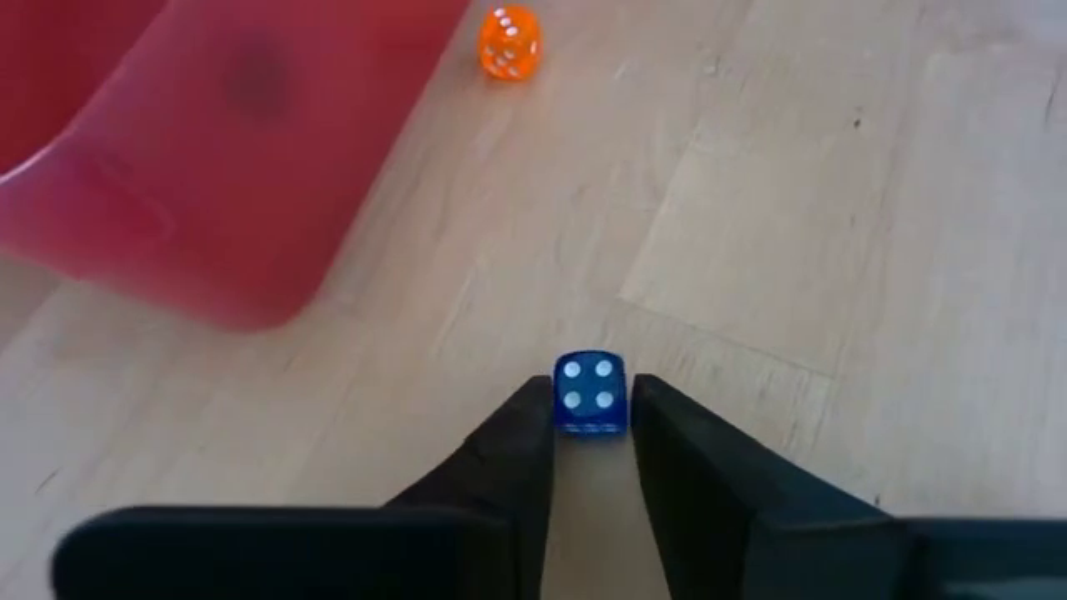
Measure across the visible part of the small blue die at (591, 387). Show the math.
True size ≈ 1.7 cm
Opposite edges: (591, 350), (591, 435)
Size in pixels = 435 - 350 = 85 px
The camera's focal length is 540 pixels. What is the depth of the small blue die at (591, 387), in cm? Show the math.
Depth = focal length × true size / size in pixels = 540 × 1.7 / 85 = 10.8 cm
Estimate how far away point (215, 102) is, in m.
0.087
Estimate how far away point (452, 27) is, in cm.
15.6
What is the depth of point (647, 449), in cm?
9.5
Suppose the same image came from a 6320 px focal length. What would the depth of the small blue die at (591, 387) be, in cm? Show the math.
Depth = focal length × true size / size in pixels = 6320 × 1.7 / 85 = 126.4 cm
